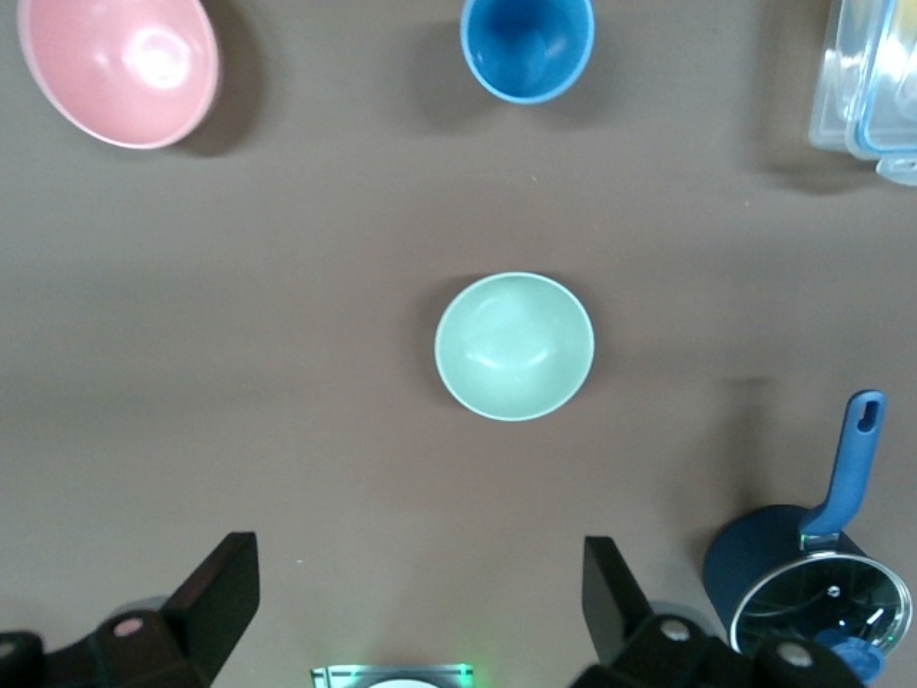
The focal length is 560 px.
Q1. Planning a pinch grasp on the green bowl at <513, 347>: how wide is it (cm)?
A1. 13.9 cm.

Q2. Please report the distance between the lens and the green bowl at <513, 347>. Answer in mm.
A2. 521 mm.

